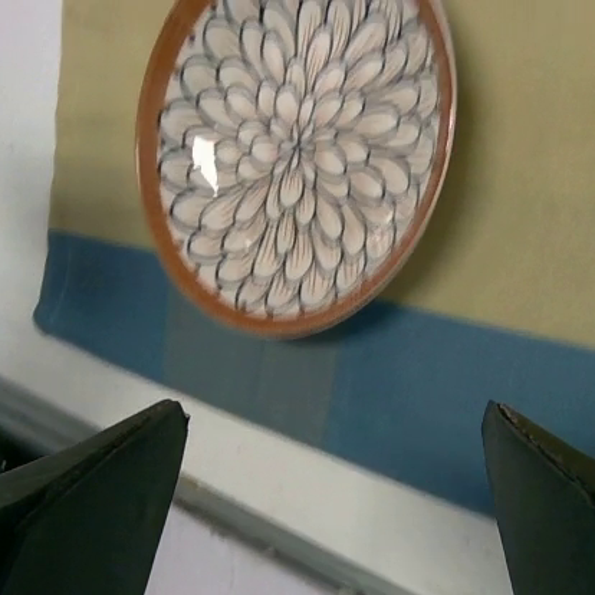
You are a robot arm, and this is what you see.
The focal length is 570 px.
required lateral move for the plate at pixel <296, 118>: Left
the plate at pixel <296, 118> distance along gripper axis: 8.4 in
